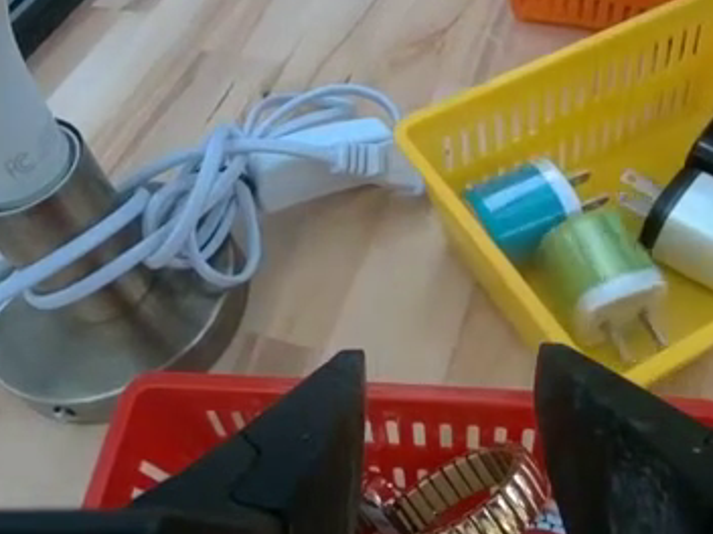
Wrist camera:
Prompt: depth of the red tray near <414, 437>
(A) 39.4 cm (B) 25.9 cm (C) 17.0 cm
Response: (C)

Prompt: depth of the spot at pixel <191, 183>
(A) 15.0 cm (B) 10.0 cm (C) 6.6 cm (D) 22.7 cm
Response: (D)

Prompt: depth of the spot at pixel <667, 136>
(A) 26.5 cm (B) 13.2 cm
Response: (A)

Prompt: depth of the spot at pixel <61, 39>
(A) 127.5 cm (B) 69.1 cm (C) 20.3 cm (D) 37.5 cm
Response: (D)

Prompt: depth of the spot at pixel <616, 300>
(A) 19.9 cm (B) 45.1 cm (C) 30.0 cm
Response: (A)

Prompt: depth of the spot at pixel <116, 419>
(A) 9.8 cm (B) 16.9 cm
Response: (B)

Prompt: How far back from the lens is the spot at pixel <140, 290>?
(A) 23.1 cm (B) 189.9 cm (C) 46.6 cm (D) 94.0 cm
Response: (A)

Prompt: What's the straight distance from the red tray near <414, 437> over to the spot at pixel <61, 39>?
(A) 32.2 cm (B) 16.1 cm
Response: (A)

